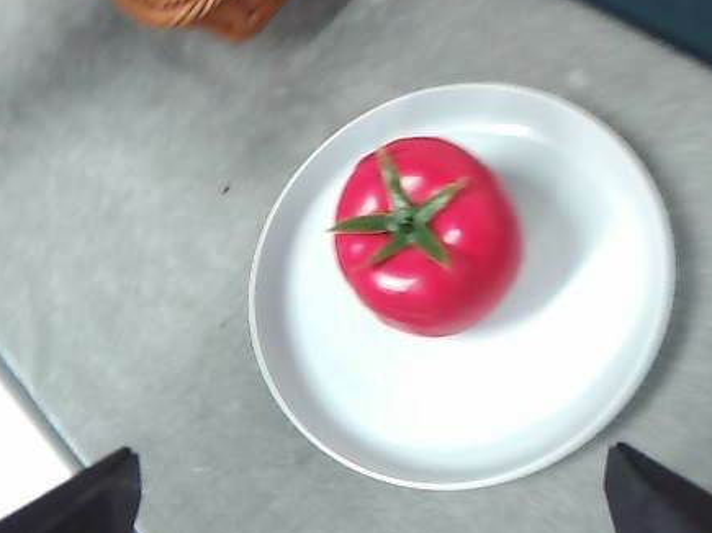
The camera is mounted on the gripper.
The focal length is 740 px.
1. If a slot were just wide enough for the plate at (478, 407) to pass through, could the tomato at (428, 229) pass through it too?
(A) no (B) yes
B
2. Would making a life-size cutout of the tomato at (428, 229) as large as the plate at (478, 407) really is require scaling it up?
(A) no (B) yes
B
